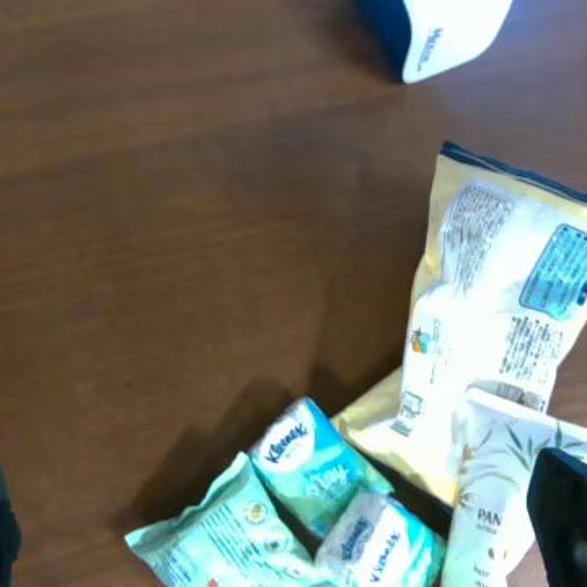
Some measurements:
the pale green wipes pack at (229, 545) sideways distance from gripper:
Left by 0.9 inches
gripper advance to level with the pale green wipes pack at (229, 545):
5.0 inches
